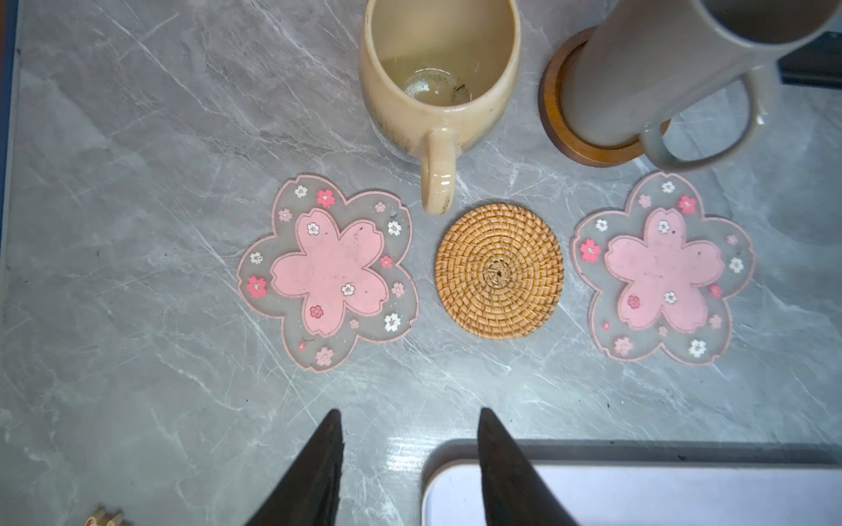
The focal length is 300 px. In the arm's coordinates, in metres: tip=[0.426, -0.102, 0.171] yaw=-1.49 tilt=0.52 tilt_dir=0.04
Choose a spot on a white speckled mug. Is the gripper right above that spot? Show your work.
White speckled mug: pixel (440, 50)
Spot straight below the gripper: (408, 332)
Error right in the picture ≈ 0.023 m
Error up in the picture ≈ 0.202 m
Picture right, in the arm's axes = (cos(yaw), sin(yaw)) = (cos(-1.49), sin(-1.49)) = (0.081, -0.997)
Picture up, in the arm's axes = (-sin(yaw), cos(yaw)) = (0.997, 0.081)
Move = error right * picture right + error up * picture up = 0.023 * (0.081, -0.997) + 0.202 * (0.997, 0.081) = (0.203, -0.007) m
Target = tip + move = (0.426, -0.102) + (0.203, -0.007) = (0.629, -0.109) m
Distance to move = sqrt(0.203^2 + (-0.007)^2) = 0.203 m
Lined up (within 0.02 m)? 0.203 >= 0.02, so no
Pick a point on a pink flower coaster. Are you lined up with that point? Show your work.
Pink flower coaster: pixel (665, 261)
Spot straight below the gripper: (408, 332)
Error right in the picture ≈ 0.219 m
Error up in the picture ≈ 0.054 m
Picture right, in the arm's axes = (cos(yaw), sin(yaw)) = (cos(-1.49), sin(-1.49)) = (0.081, -0.997)
Picture up, in the arm's axes = (-sin(yaw), cos(yaw)) = (0.997, 0.081)
Move = error right * picture right + error up * picture up = 0.219 * (0.081, -0.997) + 0.054 * (0.997, 0.081) = (0.072, -0.214) m
Target = tip + move = (0.426, -0.102) + (0.072, -0.214) = (0.498, -0.316) m
Distance to move = sqrt(0.072^2 + (-0.214)^2) = 0.226 m
Lined up (within 0.02 m)? 0.226 >= 0.02, so no
